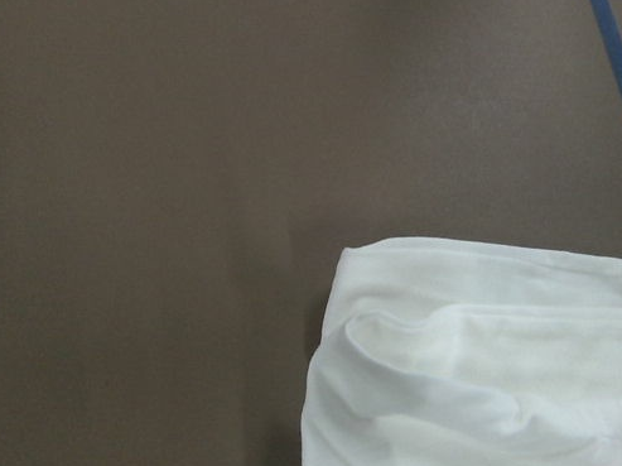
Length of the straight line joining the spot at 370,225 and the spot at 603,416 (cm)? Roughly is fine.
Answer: It's about 12 cm.
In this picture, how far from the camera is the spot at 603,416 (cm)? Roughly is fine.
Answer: Close to 23 cm.
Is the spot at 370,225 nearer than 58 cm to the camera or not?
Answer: yes
